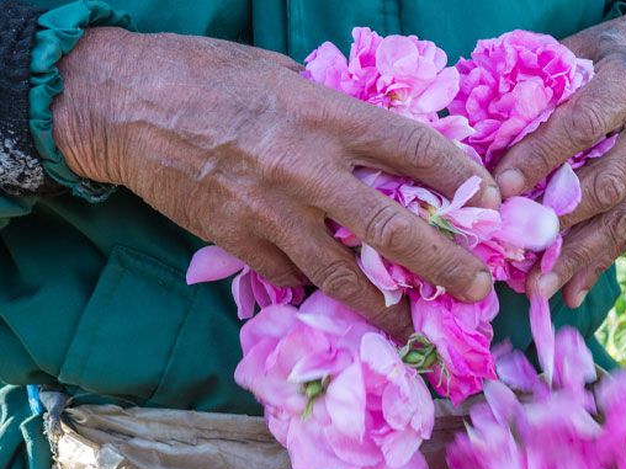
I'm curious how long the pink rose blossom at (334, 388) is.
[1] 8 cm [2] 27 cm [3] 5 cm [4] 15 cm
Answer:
1
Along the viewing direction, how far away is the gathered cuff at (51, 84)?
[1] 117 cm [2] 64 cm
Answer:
2
